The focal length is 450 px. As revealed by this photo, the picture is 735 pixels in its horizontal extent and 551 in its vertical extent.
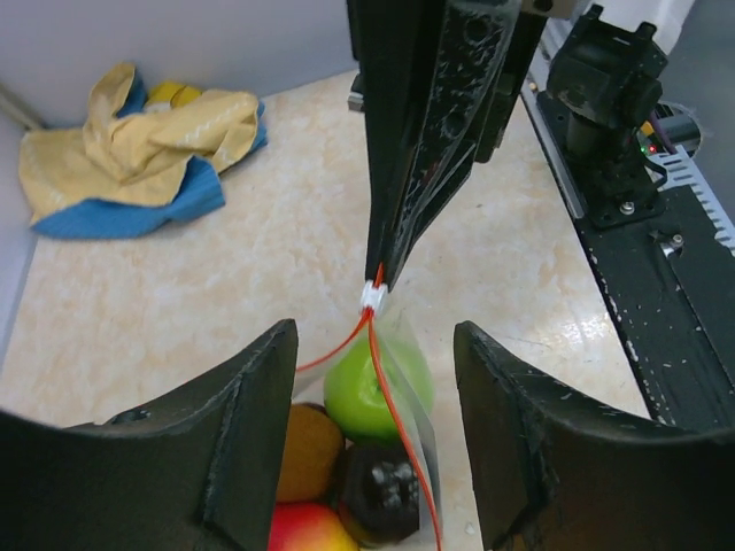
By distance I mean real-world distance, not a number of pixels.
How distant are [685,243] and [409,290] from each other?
10.35 inches

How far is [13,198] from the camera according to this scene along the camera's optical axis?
666 millimetres

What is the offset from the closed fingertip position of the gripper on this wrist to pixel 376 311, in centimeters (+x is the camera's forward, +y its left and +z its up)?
(4.6, 0.0, 0.4)

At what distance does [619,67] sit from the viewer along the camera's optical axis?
351 millimetres

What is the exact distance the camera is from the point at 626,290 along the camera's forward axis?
1.351 ft

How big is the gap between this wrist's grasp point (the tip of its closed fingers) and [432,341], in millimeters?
298

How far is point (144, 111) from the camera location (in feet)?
2.194

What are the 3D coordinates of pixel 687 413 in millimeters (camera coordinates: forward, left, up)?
(357, -253, -111)

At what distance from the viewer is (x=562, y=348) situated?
40.6 centimetres

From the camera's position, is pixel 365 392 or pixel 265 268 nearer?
pixel 365 392

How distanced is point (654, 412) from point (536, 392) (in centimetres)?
35.2

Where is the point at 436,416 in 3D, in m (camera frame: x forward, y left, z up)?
(0.406, -0.058, -0.127)

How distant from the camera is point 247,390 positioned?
3.73 inches

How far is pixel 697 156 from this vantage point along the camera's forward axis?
1.485 feet

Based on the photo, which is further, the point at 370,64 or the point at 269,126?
the point at 269,126

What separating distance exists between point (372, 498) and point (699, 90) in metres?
0.542

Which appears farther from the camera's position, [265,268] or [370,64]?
[265,268]

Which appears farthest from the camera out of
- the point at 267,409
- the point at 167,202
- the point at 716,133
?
the point at 167,202

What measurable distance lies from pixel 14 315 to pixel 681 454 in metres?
0.754

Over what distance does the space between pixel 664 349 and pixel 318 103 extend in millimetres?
514

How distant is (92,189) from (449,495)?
619 millimetres

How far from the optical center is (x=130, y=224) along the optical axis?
60.0cm

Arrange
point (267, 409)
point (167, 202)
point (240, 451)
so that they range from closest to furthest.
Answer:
point (240, 451) → point (267, 409) → point (167, 202)

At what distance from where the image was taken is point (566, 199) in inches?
18.47

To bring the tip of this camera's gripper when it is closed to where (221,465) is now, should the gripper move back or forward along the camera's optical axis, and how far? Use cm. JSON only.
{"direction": "back", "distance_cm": 7.0}

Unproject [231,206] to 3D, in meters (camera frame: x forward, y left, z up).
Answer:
(0.585, 0.185, 0.091)

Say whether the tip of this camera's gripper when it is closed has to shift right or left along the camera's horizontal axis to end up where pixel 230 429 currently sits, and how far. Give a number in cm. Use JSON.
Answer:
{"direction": "left", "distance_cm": 2.8}
